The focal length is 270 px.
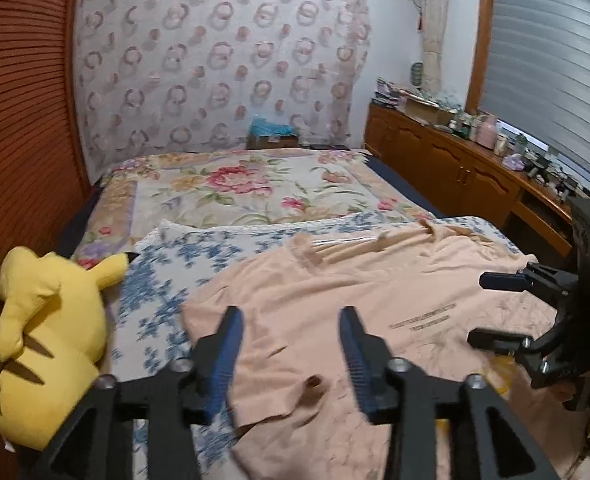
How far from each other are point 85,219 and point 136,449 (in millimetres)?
838

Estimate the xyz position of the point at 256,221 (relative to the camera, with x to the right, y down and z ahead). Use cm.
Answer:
(-12.5, -6.0, 86.6)

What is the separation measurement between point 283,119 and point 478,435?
2185 mm

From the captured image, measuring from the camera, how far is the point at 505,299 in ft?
0.96

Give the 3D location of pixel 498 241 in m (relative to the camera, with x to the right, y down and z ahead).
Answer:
(0.409, 0.001, 0.428)

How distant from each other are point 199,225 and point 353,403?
0.74 metres

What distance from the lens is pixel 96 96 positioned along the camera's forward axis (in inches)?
52.24

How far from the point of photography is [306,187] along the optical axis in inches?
44.09

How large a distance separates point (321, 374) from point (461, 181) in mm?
1623

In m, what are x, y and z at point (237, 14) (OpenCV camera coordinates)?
(-0.399, -1.583, 1.365)

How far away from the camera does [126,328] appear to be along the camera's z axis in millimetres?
221

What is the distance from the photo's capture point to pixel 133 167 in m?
1.07

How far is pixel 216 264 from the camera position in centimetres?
31.1

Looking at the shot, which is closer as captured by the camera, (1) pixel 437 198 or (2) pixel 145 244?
(2) pixel 145 244

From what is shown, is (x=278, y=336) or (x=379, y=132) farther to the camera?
(x=379, y=132)

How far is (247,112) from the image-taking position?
6.117 ft

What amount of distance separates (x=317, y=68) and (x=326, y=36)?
0.29 metres

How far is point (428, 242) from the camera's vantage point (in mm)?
386

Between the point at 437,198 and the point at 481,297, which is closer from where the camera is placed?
the point at 481,297

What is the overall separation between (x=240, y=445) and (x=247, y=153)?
4.447 ft

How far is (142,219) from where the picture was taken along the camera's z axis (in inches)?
31.10

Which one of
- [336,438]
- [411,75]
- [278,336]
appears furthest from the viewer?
[411,75]

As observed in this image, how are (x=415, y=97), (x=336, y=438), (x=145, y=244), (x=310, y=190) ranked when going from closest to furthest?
(x=336, y=438) → (x=145, y=244) → (x=310, y=190) → (x=415, y=97)
